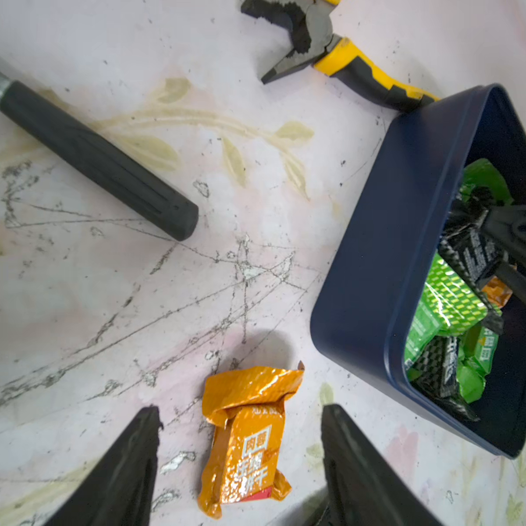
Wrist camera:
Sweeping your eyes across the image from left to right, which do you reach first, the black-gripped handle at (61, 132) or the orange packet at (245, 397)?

the black-gripped handle

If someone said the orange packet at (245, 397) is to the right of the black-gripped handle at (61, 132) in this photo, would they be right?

yes

